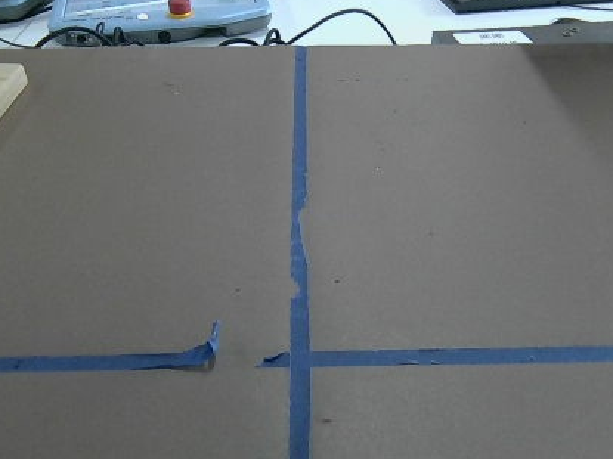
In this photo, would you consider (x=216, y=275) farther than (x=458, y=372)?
Yes

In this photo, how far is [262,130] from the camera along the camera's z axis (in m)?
0.521

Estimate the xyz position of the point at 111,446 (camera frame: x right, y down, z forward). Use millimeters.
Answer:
(-84, 94, 292)

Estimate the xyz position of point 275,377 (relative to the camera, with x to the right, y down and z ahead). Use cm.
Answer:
(-1.5, 7.1, 32.3)

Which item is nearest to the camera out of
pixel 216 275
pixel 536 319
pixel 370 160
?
pixel 536 319

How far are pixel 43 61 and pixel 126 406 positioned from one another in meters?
0.421

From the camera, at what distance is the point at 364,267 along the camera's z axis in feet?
1.277

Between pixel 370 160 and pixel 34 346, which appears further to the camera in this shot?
pixel 370 160

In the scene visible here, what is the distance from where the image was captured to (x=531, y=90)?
1.893 feet

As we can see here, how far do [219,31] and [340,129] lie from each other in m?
0.480

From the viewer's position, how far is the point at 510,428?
11.73 inches

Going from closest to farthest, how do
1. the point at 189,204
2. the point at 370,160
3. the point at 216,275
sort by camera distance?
the point at 216,275 < the point at 189,204 < the point at 370,160

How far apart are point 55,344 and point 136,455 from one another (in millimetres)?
85

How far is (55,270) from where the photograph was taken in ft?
1.276

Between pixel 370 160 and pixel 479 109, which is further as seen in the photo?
pixel 479 109

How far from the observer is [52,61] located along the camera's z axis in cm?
62.5

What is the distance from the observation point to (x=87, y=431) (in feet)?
0.980

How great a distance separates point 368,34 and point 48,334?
0.723 m

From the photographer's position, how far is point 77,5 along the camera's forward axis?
970 mm

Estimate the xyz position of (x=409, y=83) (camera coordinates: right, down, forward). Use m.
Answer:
(0.088, -0.125, 0.588)

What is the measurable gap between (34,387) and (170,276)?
9.5cm

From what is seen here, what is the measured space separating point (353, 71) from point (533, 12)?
21.49 inches

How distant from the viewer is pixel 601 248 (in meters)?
0.403
